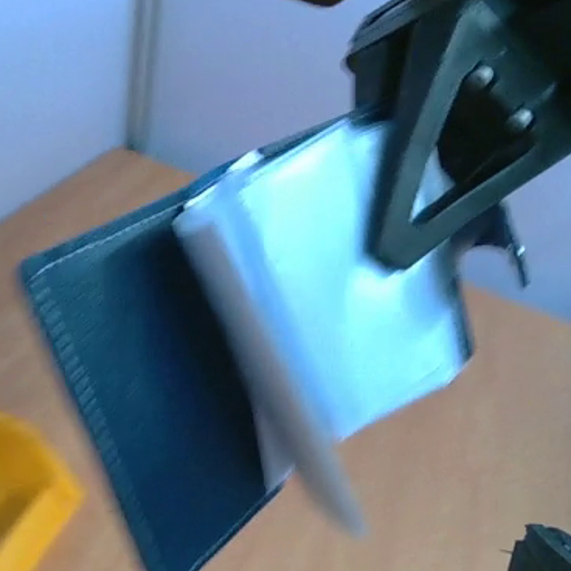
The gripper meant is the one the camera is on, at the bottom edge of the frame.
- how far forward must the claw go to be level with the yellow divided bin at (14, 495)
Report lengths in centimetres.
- 27.2 cm
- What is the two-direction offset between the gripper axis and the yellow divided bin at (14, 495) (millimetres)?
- left by 154 mm, down by 217 mm
